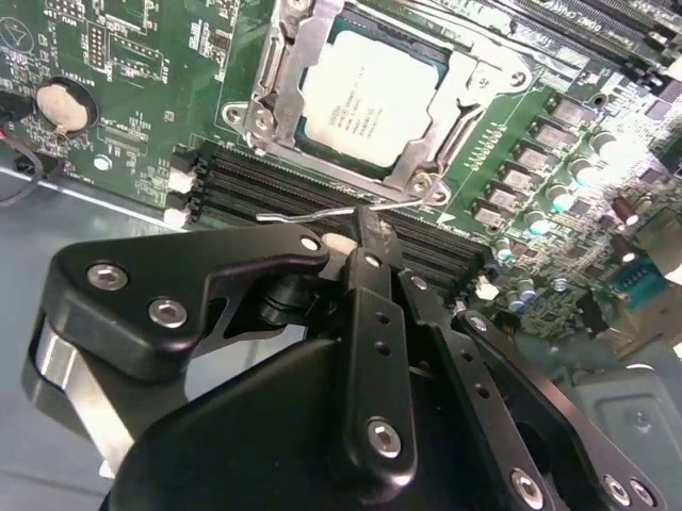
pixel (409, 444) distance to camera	0.064 meters.
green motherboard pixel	(140, 75)
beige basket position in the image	No beige basket in this image.
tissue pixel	Tissue not found.
